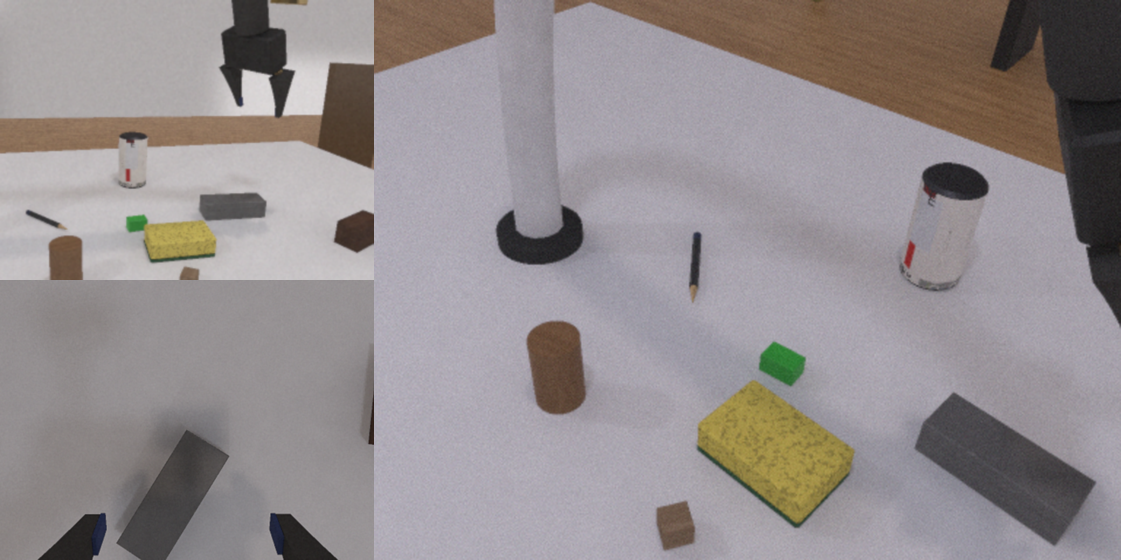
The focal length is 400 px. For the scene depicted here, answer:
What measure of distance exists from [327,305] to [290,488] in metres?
0.193

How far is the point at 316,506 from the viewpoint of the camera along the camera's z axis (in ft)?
1.291

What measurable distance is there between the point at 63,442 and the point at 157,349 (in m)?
0.140

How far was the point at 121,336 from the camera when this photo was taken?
0.424 metres

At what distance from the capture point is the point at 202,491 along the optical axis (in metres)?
0.369

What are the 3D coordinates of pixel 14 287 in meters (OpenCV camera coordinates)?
(-0.190, -0.146, 0.439)

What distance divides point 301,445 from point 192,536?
0.145 m

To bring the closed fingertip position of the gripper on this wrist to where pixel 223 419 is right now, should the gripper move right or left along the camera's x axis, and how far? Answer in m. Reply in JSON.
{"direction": "right", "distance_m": 0.037}

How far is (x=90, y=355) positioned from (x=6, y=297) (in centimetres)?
11.6

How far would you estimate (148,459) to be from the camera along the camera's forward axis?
1.352 feet

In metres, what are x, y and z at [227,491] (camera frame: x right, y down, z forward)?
(0.042, 0.073, 0.403)

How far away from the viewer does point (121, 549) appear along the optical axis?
0.408 meters

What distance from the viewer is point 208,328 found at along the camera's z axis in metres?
0.416

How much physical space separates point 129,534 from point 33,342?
230mm

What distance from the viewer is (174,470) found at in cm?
37.3

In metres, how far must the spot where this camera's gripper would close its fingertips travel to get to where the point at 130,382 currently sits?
0.254

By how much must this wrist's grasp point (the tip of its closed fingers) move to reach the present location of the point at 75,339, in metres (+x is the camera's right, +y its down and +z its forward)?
(-0.121, -0.135, 0.239)

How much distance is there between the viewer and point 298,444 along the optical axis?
1.311ft

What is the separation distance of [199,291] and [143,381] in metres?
0.114

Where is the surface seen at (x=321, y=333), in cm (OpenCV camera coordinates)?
(13.9, -8.9, 40.5)

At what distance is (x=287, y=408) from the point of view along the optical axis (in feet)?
1.322
